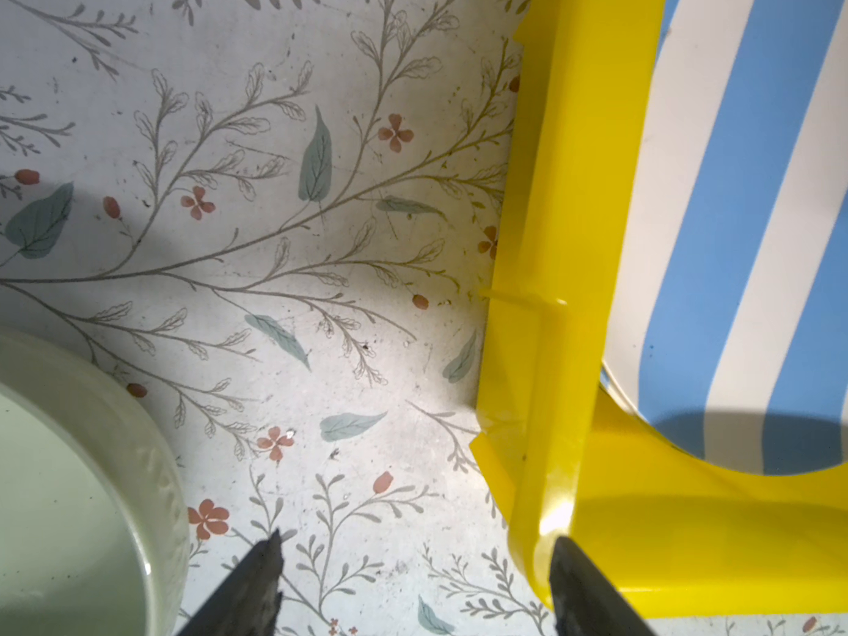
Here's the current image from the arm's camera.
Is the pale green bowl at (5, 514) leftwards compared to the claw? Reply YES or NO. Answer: YES
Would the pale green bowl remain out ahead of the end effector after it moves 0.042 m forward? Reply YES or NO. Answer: YES
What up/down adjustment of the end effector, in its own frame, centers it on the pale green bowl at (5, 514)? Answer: down 0.060 m
